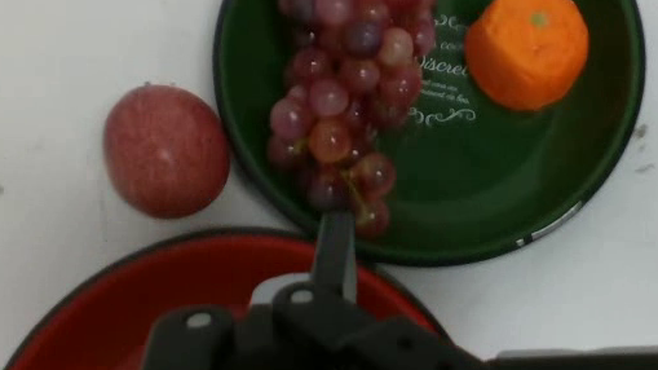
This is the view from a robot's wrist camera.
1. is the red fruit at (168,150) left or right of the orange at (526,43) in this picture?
left
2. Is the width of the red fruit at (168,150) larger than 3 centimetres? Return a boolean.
true
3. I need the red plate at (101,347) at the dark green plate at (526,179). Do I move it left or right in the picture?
right
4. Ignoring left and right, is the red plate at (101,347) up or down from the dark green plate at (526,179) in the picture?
down
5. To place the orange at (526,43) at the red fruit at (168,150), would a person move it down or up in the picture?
down
